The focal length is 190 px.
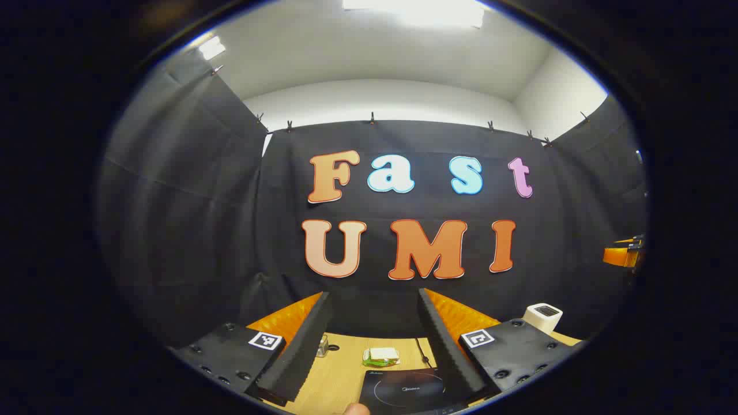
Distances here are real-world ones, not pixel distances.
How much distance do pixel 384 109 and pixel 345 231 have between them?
148.0cm

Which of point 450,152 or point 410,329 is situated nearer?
point 410,329

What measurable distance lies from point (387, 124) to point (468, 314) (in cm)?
106.6

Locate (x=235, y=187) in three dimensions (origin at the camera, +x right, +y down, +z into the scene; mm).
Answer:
(-630, -115, 705)

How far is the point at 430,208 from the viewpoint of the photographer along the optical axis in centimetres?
76.1

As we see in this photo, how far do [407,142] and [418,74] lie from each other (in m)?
1.914

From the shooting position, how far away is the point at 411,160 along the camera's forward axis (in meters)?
0.844

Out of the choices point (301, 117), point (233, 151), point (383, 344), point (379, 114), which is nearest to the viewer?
point (383, 344)

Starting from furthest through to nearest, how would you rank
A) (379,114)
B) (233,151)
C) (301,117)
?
(301,117), (379,114), (233,151)

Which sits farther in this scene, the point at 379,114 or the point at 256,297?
the point at 379,114

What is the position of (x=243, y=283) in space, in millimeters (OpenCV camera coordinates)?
(-555, 376, 618)

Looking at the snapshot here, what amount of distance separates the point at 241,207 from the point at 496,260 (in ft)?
4.014

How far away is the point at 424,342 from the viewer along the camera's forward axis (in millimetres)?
598

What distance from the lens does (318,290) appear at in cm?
74.5

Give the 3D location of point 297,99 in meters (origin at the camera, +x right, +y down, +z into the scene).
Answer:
(-0.869, -1.523, 1.757)

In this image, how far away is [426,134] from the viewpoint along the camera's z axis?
890 mm

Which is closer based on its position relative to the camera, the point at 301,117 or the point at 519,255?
the point at 519,255

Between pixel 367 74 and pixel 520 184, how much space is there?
93.78 inches

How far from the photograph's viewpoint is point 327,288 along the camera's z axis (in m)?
0.741

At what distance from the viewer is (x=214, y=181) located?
57.2 centimetres

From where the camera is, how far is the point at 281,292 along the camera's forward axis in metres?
0.754

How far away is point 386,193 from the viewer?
807 mm

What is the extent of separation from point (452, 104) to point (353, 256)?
1944mm
